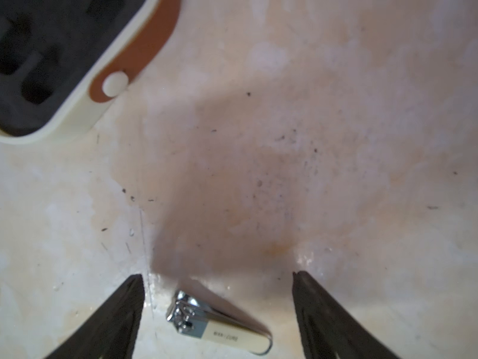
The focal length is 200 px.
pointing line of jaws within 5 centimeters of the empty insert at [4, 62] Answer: No.
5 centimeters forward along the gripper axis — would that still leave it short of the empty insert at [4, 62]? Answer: No.
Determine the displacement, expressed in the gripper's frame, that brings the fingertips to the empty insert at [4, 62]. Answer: Left 0.089 meters, up 0.091 meters, forward 0.033 meters.
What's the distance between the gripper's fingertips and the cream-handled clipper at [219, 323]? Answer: 0.020 meters.
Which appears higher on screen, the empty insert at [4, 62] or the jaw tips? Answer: The empty insert at [4, 62].
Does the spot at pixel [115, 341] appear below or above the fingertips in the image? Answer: Below.
